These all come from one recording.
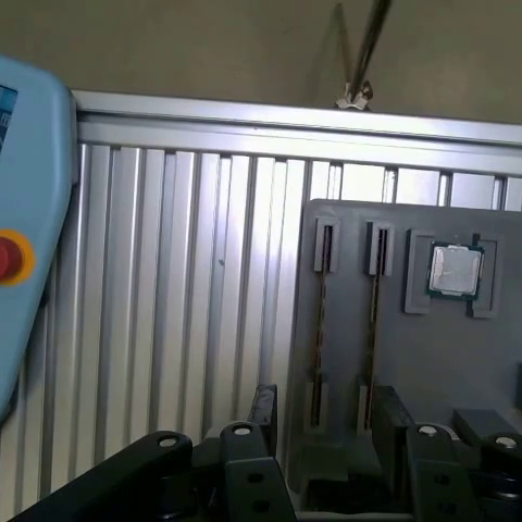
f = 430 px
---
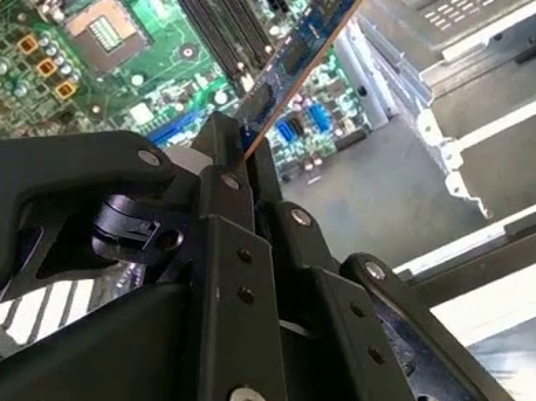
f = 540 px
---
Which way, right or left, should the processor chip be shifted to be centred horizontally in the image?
Right
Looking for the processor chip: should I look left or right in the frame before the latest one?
Right
